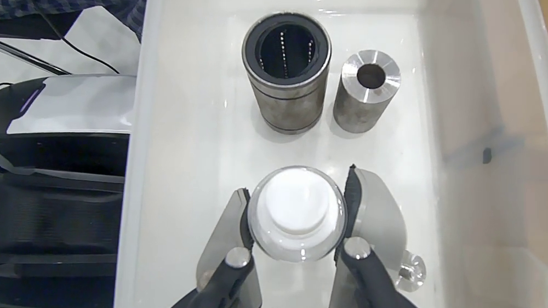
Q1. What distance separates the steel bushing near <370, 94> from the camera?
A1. Looking through the camera, the steel bushing near <370, 94> is about 164 mm away.

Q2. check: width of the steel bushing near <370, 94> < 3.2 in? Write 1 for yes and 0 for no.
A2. 1

